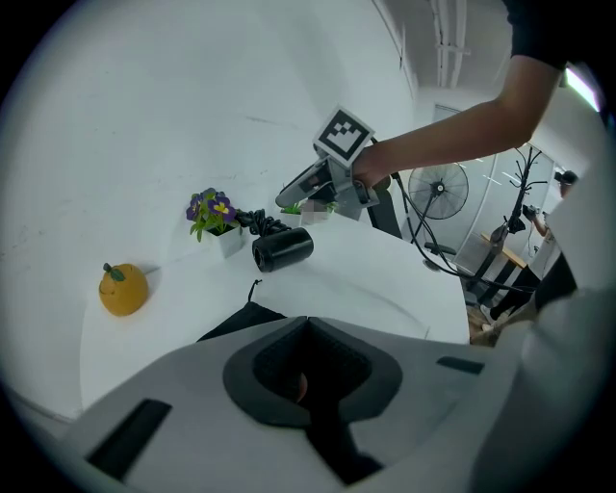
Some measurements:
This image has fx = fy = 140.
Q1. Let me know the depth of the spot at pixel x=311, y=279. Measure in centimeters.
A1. ~29.8 centimeters

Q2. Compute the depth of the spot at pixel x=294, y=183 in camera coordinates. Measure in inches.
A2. ~8.9 inches

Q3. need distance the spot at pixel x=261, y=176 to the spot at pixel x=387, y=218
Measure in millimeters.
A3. ~704 millimeters

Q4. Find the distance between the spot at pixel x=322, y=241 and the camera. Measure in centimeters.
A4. ~43.5 centimeters

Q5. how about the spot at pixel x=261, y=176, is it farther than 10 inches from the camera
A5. yes

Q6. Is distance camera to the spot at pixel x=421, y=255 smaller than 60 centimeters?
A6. yes

